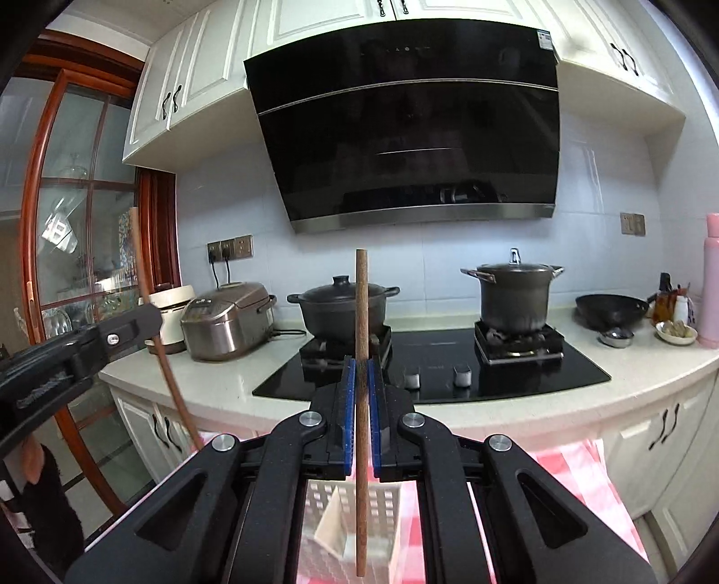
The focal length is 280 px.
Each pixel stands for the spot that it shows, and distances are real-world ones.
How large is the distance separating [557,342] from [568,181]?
683 mm

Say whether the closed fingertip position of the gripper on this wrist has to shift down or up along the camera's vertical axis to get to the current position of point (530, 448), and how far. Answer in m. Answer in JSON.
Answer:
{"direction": "down", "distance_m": 0.243}

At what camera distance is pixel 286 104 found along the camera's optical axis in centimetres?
64.3

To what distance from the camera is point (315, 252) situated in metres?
1.035

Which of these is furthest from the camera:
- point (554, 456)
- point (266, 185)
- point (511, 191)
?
point (266, 185)

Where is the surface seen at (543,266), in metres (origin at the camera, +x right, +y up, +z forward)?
(0.450, 0.075, 0.574)

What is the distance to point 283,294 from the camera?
3.588ft

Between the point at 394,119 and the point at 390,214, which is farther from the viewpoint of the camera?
the point at 390,214

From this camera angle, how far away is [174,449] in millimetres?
628

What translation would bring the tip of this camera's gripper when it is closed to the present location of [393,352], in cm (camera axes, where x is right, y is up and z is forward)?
(8.8, -11.7, 61.7)

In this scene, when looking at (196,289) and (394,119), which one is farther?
(196,289)

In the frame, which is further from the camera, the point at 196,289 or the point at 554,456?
the point at 196,289

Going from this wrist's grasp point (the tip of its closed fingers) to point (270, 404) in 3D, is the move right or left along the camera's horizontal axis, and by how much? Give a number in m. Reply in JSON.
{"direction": "left", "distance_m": 0.188}

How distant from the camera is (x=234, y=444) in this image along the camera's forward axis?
62 millimetres

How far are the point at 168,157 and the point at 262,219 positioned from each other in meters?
0.579

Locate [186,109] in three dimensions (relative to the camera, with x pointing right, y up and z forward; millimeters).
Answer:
(-606, 651, 652)

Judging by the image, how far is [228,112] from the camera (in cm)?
70.9

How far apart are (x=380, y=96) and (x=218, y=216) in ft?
2.861

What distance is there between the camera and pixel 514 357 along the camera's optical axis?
0.581 m

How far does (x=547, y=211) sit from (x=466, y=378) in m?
0.649

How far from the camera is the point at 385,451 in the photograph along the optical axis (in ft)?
0.229

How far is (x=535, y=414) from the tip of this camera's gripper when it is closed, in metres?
0.422

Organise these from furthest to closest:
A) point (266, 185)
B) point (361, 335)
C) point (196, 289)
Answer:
1. point (196, 289)
2. point (266, 185)
3. point (361, 335)

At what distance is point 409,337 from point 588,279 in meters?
0.769

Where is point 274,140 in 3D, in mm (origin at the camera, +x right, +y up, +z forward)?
(-266, 478, 724)

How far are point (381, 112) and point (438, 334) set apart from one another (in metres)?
0.692

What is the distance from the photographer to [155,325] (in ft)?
0.426
